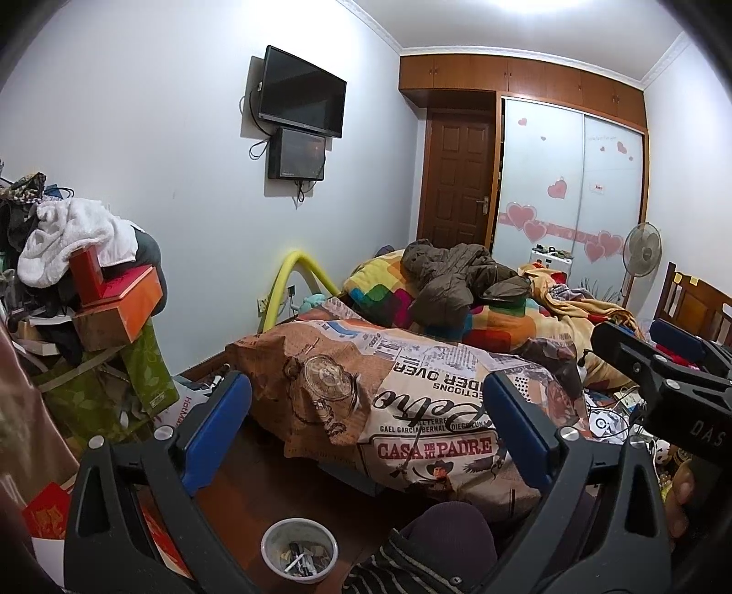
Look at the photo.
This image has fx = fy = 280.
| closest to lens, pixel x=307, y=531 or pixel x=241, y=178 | Pixel x=307, y=531 |
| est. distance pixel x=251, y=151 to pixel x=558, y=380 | 165 cm |
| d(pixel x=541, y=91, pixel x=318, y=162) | 214 cm |
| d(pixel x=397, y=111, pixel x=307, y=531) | 313 cm |
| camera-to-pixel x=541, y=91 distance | 166 cm |
